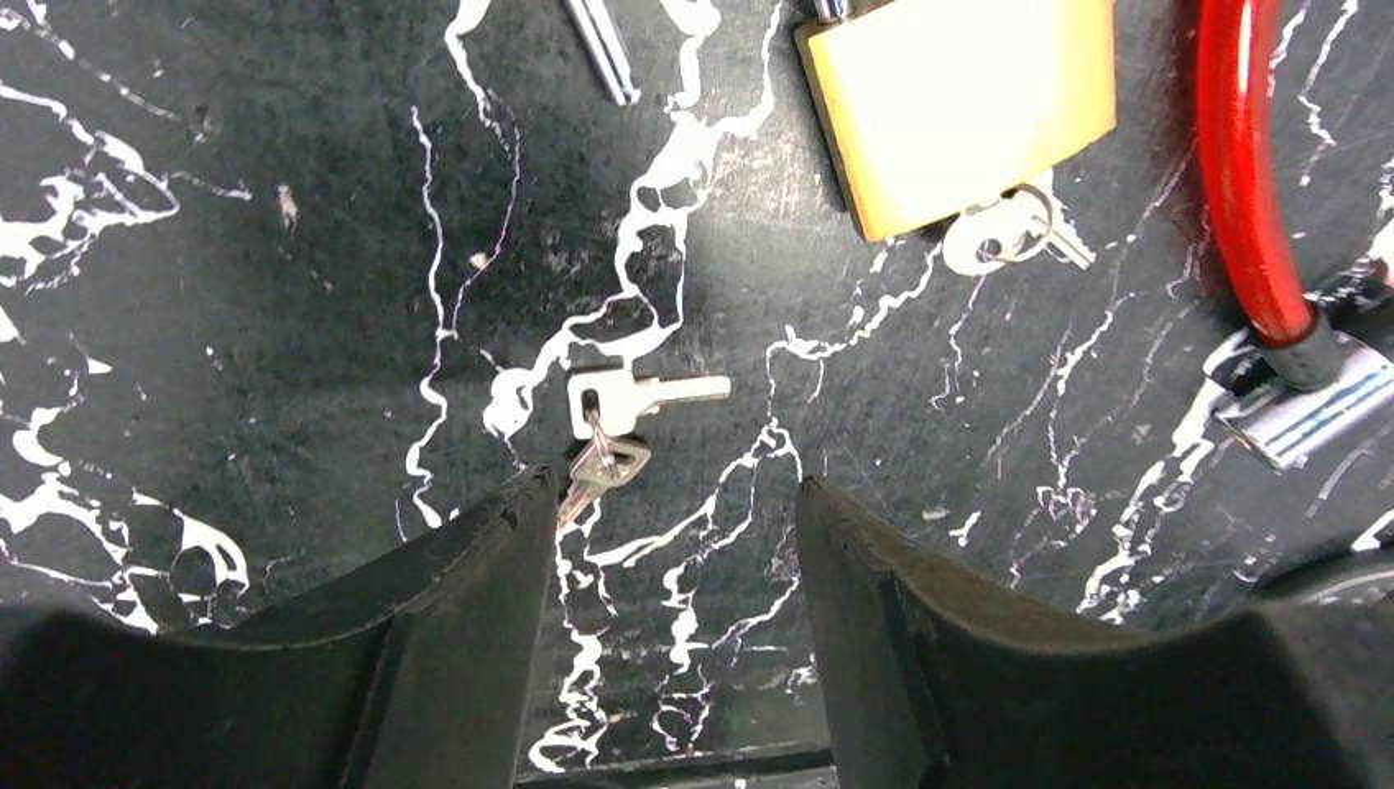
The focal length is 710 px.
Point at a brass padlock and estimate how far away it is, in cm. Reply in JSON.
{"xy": [960, 86], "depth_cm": 13.2}
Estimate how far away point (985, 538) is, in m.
0.25
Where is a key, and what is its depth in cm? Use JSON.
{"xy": [627, 398], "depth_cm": 17.8}
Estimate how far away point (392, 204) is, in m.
0.14
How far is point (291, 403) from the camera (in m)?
0.16
